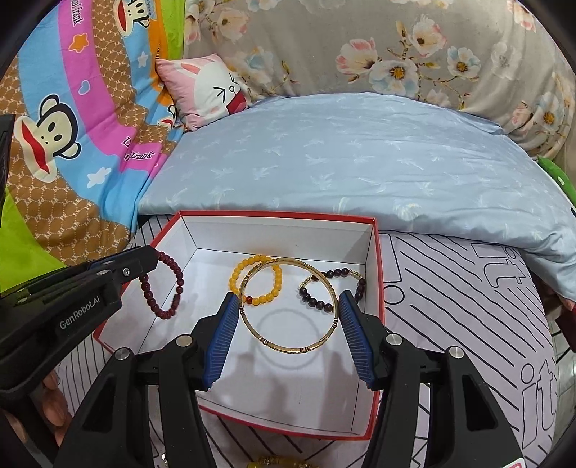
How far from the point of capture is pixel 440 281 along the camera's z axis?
0.205 meters

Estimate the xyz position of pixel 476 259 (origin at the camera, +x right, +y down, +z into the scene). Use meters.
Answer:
(0.245, 0.022, 0.215)

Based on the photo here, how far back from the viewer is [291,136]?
473 mm

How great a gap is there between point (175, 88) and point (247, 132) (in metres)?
0.410

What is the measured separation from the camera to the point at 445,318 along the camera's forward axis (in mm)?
174

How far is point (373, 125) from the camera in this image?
51.8 centimetres

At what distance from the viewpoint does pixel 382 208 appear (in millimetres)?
255

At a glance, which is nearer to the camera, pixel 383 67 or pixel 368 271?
pixel 368 271

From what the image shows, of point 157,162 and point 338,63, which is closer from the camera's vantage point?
point 157,162

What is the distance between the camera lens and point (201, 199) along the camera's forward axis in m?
0.317

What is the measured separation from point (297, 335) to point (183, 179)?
345mm

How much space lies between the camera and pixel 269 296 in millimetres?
219

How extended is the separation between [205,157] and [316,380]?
46.0cm

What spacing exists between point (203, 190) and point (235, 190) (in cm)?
6.1

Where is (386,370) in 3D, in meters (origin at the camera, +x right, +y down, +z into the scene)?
(0.034, 0.045, 0.063)

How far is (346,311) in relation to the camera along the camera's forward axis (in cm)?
10.5

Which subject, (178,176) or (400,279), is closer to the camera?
(400,279)
